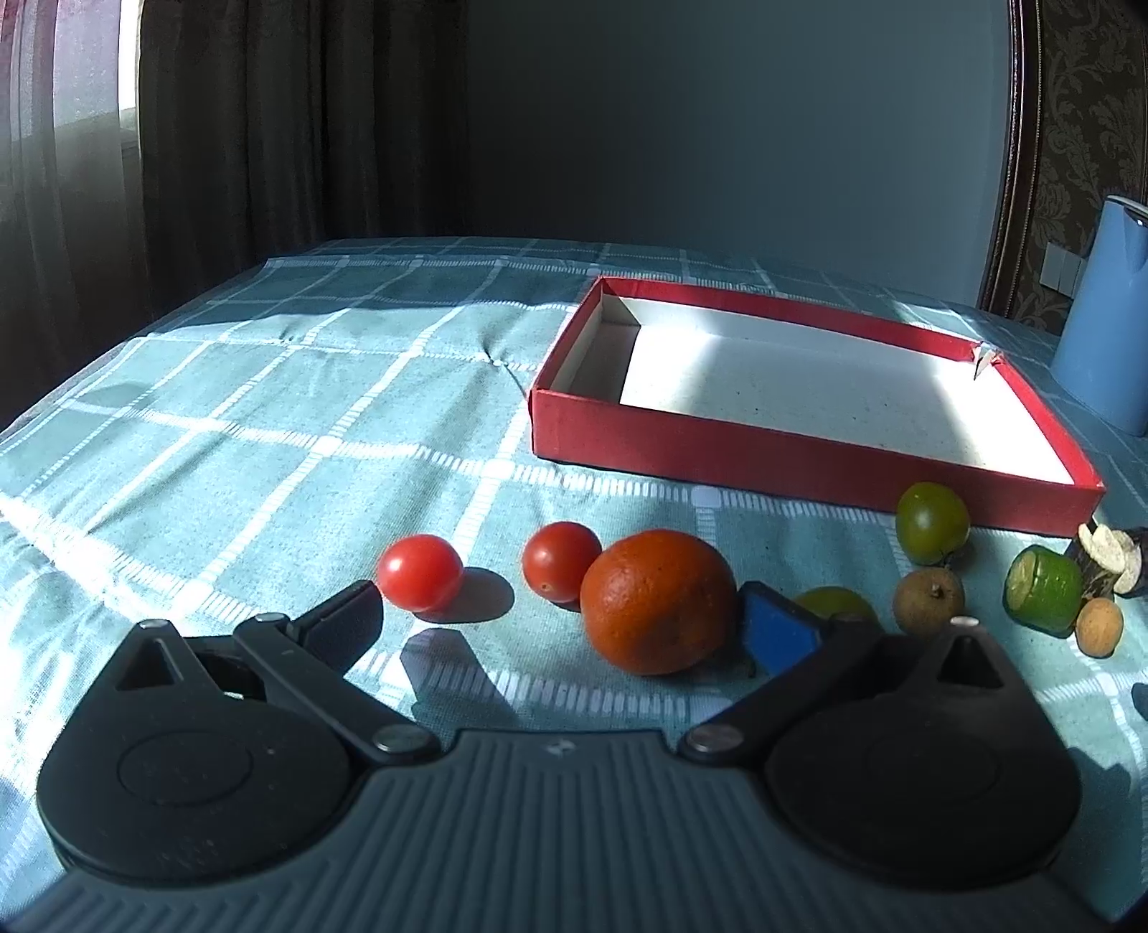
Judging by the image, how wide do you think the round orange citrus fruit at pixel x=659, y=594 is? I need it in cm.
4.3 centimeters

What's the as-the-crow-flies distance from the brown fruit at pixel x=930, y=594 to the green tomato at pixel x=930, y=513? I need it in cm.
4.5 centimeters

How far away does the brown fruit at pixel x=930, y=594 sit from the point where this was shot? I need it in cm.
14.6 centimeters

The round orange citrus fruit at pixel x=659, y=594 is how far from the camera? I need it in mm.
132 millimeters

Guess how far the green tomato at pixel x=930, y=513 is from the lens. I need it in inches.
7.0 inches

